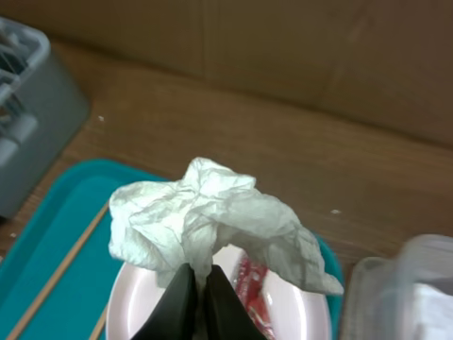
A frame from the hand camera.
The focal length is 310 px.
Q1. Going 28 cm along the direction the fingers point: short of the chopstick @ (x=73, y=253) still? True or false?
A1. False

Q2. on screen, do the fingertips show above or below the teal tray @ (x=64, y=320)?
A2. In the image, the fingertips are above the teal tray @ (x=64, y=320).

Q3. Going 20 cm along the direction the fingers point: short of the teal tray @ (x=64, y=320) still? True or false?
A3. False

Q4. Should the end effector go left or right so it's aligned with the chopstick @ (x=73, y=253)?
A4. Hmm, left.

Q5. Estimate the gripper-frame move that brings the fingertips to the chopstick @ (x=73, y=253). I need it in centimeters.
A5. Move 12.4 cm to the left, 12.8 cm down and 16.3 cm forward.

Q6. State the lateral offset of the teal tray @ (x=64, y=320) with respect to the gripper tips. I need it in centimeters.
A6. I'd say 12.2 cm to the left.

